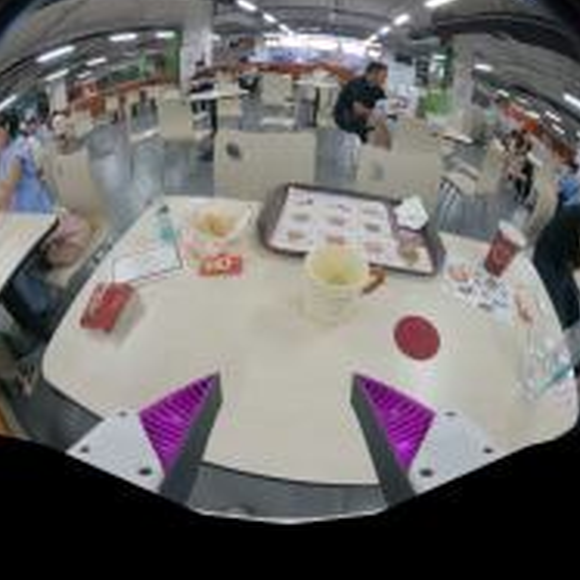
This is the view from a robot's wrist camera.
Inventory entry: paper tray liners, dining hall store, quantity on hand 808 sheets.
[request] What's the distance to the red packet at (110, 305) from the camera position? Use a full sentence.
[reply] Relative to the camera, the red packet at (110, 305) sits at a depth of 386 mm.
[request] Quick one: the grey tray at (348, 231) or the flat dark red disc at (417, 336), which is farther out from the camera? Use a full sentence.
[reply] Of the two, the flat dark red disc at (417, 336) and the grey tray at (348, 231), the farther is the grey tray.
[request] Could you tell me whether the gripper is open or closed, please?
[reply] The gripper is open, with a wide gap between its two fingers.
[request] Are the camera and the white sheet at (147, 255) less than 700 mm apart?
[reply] yes
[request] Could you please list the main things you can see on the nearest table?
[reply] There is a tray with a printed liner, a cream mug, a red paper cup, a red carton, a flat red disc, a lined basket of food, a crumpled tissue and some printed papers.
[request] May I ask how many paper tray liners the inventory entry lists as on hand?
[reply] 808 sheets
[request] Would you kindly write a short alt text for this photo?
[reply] A two-fingered gripper reaches over a pale table in a busy fast-food dining area.
